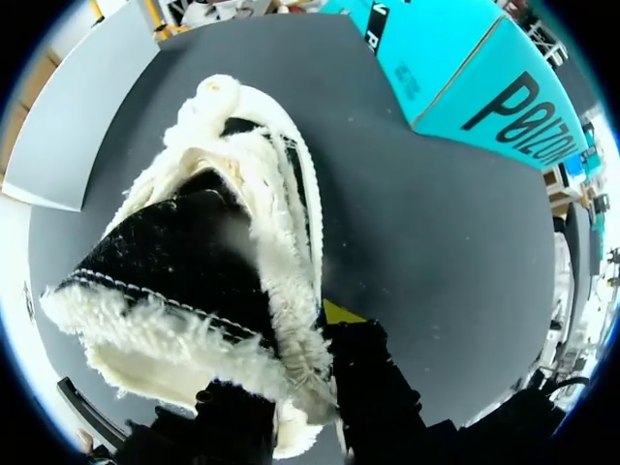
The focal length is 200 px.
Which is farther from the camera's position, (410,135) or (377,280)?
(410,135)

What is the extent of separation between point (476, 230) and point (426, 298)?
0.090 m

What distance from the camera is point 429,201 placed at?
15.5cm

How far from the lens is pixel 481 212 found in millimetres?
159

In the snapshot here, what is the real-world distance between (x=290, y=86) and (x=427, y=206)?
170mm

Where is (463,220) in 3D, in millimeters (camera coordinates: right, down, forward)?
(145, -9, 155)

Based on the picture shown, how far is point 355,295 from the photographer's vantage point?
0.458 ft

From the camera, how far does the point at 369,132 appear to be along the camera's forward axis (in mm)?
161

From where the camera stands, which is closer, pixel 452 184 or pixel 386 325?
pixel 386 325

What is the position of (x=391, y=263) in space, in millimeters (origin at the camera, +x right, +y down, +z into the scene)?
(61, 25, 145)

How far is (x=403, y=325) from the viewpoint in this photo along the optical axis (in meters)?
0.138

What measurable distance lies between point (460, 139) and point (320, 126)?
0.155 metres

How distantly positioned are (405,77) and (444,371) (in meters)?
0.290

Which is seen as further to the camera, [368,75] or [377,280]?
[368,75]

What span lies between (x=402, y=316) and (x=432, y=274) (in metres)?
0.043

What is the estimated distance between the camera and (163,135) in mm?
149

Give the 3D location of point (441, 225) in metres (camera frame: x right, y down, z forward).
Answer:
(0.114, -0.004, 0.153)

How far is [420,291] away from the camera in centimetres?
14.3

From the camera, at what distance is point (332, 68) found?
0.565ft

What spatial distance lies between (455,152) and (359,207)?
0.136 meters

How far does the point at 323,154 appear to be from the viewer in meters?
0.154
